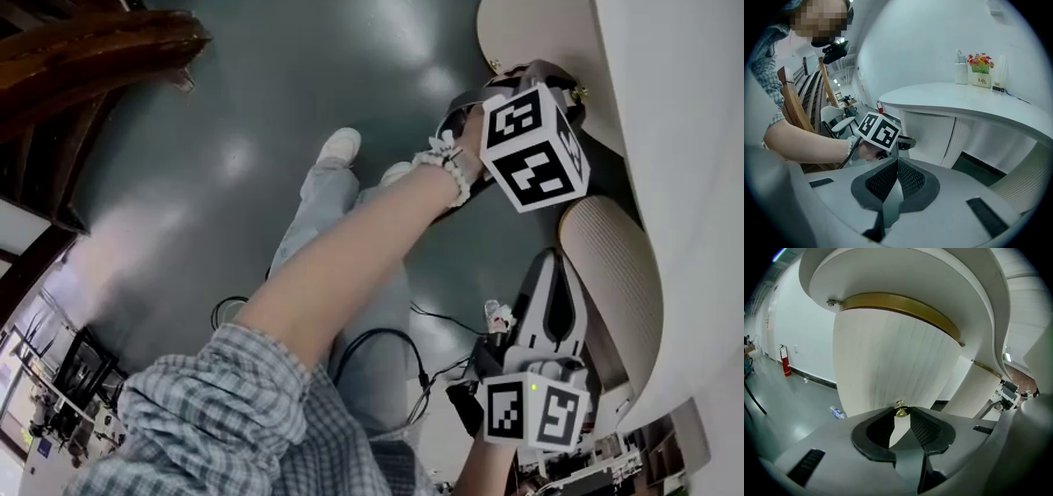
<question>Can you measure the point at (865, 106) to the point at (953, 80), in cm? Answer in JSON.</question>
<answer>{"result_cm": 398}</answer>
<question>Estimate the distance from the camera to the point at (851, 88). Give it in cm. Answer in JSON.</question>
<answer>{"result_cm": 458}</answer>
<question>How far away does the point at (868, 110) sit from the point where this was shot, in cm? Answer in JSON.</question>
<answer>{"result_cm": 300}</answer>
